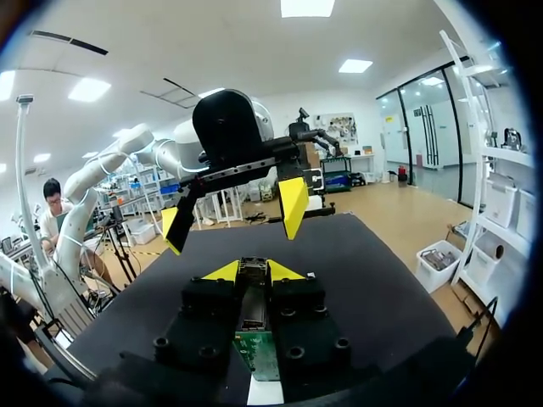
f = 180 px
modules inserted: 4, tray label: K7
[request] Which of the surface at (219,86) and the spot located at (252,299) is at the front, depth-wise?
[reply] That's the spot located at (252,299).
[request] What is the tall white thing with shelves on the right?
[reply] It is a white shelving rack with bins and other items on it.
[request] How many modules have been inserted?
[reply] 4 modules have been inserted.
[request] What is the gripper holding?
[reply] The gripper at the bottom is holding a small part with a green circuit board.
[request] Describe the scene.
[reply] A gripper with yellow-tipped fingers holds a small green circuit board part over a dark table, facing a white robot arm with its own yellow-tipped gripper. Behind them is a bright lab with shelves, equipment and glass doors. A person in a white top is on the left.
